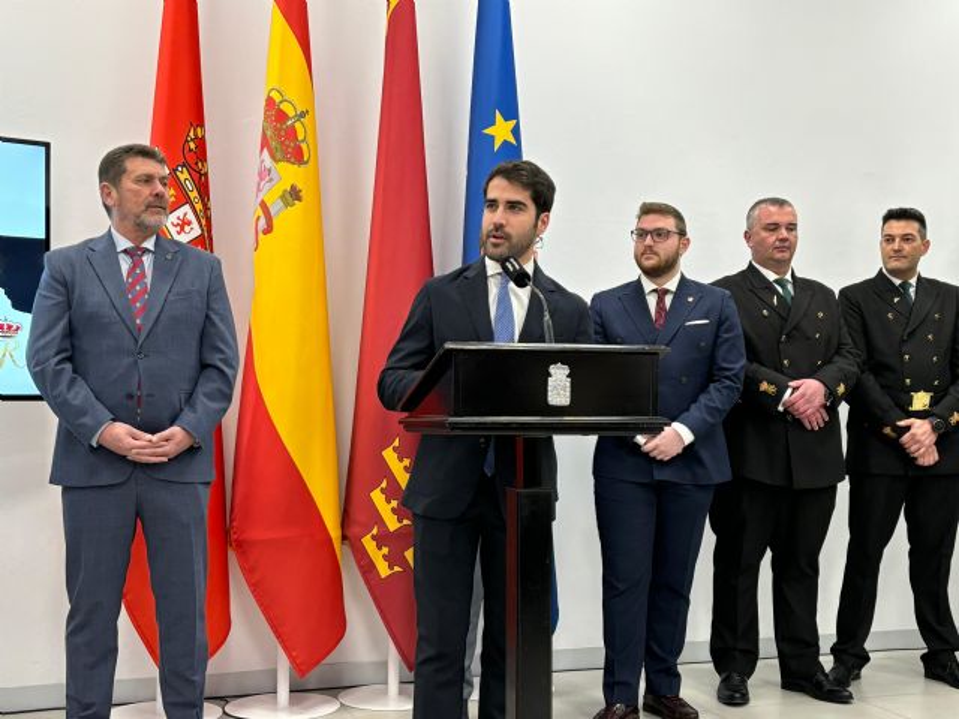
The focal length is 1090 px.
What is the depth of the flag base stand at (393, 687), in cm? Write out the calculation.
Edge pixels: (337, 697), (412, 697)
Real span across the line of sight ~ 25.9 cm
Span in pixels = 412 - 337 = 75 px
Depth = focal length * real span / span in pixels = 1090 * 25.9 / 75 = 376.4 cm
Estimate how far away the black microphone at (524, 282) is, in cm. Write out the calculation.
Edge pixels: (504, 258), (554, 341)
Real span across the line of sight ~ 17.2 cm
Span in pixels = sqrt((554 - 504)**2 + (341 - 258)**2) = 97 px
Depth = focal length * real span / span in pixels = 1090 * 17.2 / 97 = 193.3 cm
